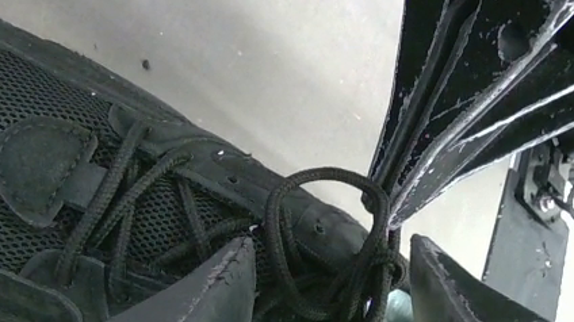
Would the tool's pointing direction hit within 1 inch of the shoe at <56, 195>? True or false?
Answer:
false
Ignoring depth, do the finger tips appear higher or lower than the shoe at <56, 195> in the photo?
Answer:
lower
